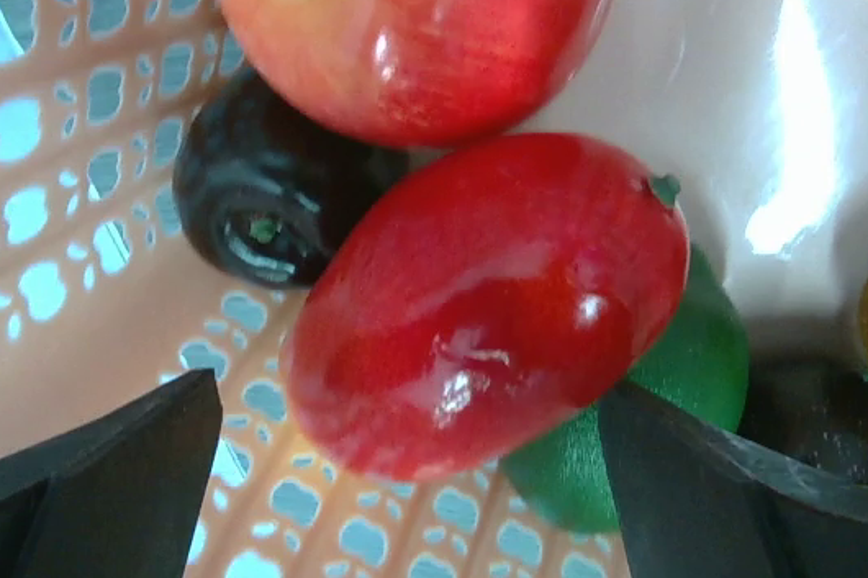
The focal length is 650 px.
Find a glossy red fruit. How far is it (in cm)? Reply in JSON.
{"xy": [506, 282], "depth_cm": 11.5}
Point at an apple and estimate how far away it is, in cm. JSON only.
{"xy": [411, 28], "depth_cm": 11.0}
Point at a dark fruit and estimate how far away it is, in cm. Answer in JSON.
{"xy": [274, 189], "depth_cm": 15.7}
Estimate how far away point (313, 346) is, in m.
0.14
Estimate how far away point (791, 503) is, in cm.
7.2
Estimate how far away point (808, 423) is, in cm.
17.2
